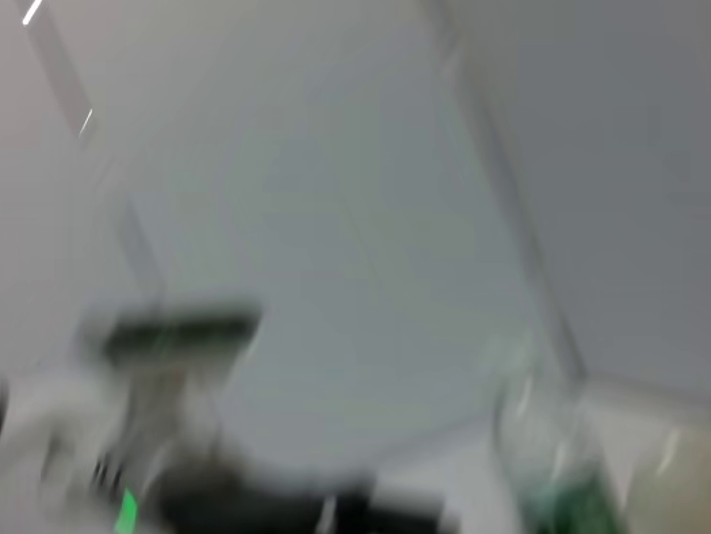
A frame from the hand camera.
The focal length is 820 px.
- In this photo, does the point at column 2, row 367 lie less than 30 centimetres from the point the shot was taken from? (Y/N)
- N
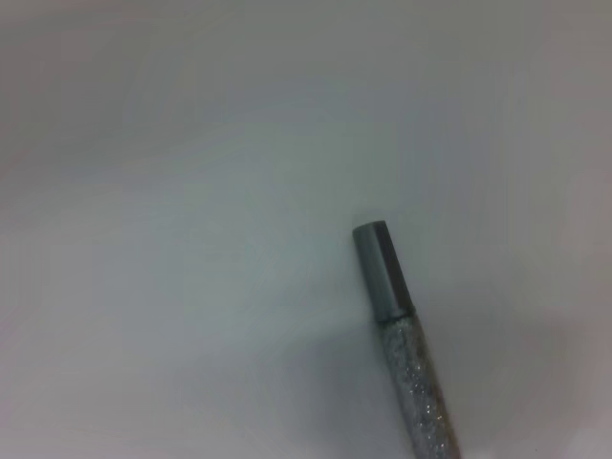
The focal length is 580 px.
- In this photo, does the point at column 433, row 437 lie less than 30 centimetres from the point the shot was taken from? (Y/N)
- Y
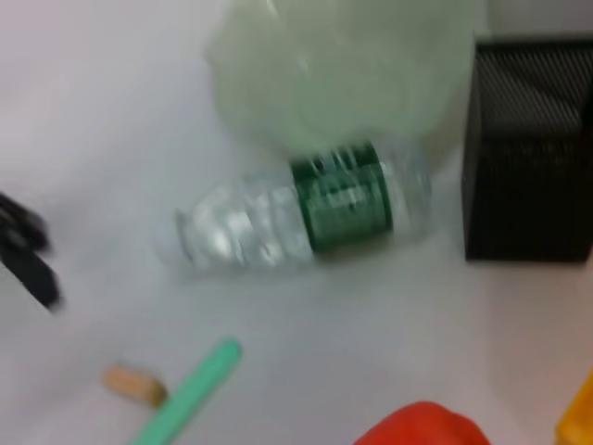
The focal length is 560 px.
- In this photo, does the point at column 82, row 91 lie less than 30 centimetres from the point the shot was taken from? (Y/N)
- N
